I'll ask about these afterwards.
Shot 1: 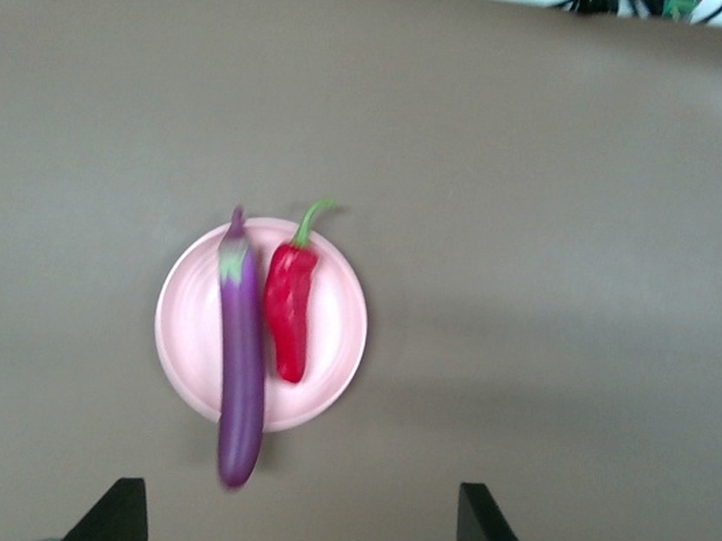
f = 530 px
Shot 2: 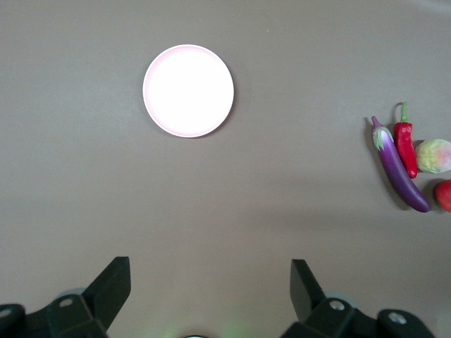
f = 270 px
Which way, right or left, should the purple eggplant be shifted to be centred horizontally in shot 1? right
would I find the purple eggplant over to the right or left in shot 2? right
